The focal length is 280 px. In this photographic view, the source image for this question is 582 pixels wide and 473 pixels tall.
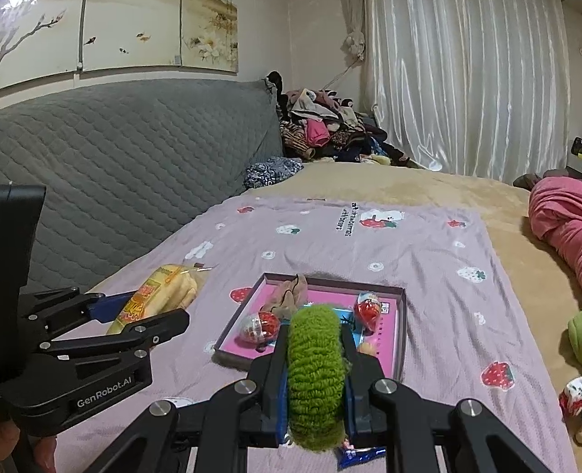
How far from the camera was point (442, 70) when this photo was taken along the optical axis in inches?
76.13

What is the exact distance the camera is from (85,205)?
0.653 meters

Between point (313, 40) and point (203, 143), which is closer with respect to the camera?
point (203, 143)

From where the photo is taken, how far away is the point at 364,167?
1.604m

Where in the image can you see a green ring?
(315,371)

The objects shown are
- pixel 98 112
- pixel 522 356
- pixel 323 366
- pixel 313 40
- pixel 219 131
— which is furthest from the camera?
pixel 313 40

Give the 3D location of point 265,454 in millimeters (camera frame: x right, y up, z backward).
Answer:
(-39, -271, -274)

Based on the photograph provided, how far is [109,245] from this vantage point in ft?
2.395

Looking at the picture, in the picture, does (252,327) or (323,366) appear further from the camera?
(252,327)

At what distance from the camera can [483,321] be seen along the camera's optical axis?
1.404ft

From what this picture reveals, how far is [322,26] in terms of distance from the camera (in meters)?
2.255

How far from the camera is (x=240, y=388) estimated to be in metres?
0.070

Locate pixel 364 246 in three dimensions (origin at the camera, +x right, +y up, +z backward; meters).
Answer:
(0.192, -0.025, -0.720)

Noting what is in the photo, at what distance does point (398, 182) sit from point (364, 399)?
1.371 m

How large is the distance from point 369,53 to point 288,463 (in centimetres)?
282.8

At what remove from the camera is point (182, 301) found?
0.190m

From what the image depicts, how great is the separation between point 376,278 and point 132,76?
1.270 metres

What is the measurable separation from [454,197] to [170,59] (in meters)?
1.521
